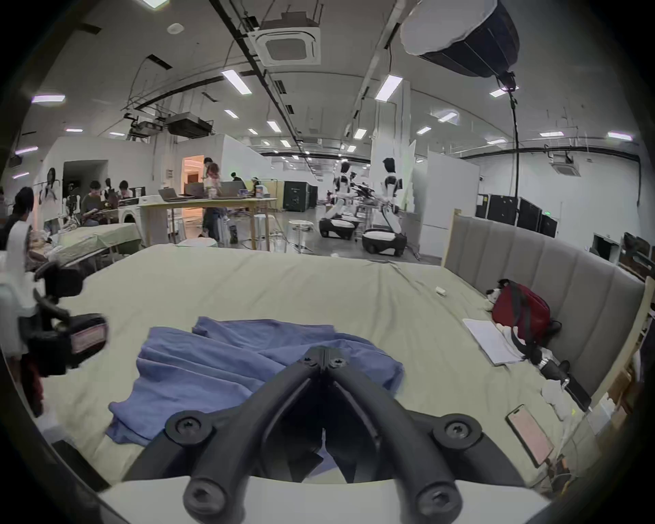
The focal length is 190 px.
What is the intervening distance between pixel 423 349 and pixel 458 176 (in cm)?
319.2

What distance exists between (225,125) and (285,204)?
14.038 feet

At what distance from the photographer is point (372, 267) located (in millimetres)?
977

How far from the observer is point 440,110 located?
475.1 centimetres

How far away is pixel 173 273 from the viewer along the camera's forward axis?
2.221 ft

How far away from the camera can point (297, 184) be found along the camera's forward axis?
7.204m

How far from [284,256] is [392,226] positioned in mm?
2330

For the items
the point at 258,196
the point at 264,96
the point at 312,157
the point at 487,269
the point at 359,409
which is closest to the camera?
the point at 359,409

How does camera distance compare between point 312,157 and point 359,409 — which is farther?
point 312,157

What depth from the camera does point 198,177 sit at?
571.7cm

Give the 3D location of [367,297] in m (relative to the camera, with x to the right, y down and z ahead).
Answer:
(0.140, 0.126, 0.671)

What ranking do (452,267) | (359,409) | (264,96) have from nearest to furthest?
(359,409), (452,267), (264,96)

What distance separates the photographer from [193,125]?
420.3 cm

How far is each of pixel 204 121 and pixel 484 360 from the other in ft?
26.540

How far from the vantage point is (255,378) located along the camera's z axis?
0.304m

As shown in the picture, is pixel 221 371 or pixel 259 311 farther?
pixel 259 311

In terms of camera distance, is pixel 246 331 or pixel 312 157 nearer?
pixel 246 331

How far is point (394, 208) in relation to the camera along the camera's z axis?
2.864 m

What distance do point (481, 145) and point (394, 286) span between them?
9069 millimetres

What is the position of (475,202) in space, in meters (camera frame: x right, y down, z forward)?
(2.462, -0.997, 2.538)

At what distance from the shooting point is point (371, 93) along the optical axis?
4748 mm

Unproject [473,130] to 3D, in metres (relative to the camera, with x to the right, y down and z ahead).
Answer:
(5.687, -5.139, 4.976)

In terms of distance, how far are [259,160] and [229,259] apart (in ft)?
25.902
